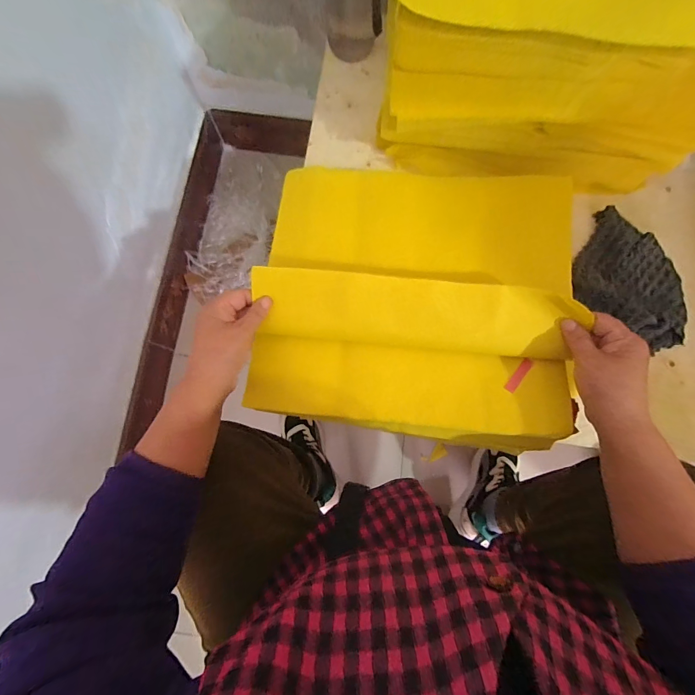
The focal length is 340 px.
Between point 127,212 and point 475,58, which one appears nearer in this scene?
point 475,58

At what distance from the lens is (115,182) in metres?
0.617

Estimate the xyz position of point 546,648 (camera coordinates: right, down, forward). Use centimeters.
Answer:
(11.2, 16.9, 19.1)

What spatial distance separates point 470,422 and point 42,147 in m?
0.697

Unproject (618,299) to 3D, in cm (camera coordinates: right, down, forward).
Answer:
(33.7, -6.0, 42.4)

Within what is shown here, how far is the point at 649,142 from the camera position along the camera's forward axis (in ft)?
1.300

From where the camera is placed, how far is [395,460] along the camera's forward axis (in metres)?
0.814

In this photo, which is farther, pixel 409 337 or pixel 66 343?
pixel 66 343

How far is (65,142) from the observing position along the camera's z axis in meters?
0.520

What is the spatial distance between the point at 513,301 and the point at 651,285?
0.727 ft

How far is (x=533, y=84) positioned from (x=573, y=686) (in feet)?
1.571

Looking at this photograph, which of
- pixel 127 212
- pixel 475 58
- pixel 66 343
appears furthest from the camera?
pixel 127 212

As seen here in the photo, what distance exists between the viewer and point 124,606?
0.795ft

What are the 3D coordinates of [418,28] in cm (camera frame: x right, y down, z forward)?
(6.4, -28.6, 30.5)

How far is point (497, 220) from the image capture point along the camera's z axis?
42.0 centimetres

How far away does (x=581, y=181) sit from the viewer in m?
0.476

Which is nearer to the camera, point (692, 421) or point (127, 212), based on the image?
point (692, 421)

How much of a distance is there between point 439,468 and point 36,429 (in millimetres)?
762

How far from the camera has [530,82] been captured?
1.120ft

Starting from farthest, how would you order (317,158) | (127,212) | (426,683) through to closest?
(127,212)
(317,158)
(426,683)

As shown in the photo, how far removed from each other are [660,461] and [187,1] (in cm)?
101.3

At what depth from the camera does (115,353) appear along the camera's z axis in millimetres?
660

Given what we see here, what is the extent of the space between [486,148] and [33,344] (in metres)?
0.690
